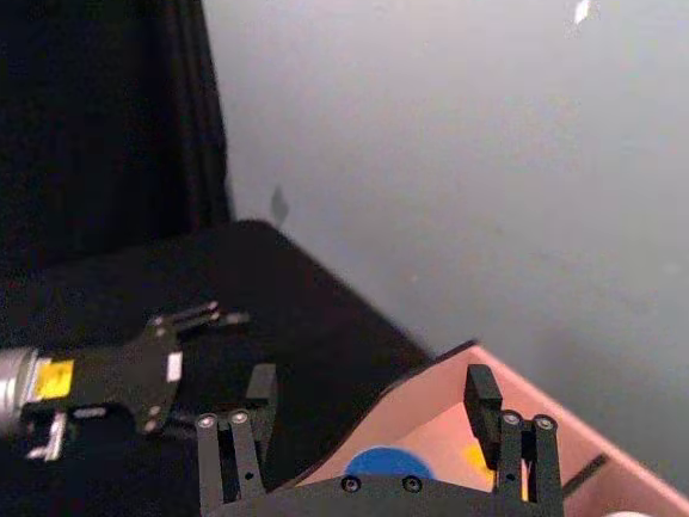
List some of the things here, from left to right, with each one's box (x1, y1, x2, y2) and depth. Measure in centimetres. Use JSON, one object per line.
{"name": "yellow object", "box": [35, 359, 74, 400], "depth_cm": 31.5}
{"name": "yellow object", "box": [462, 443, 529, 501], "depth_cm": 32.8}

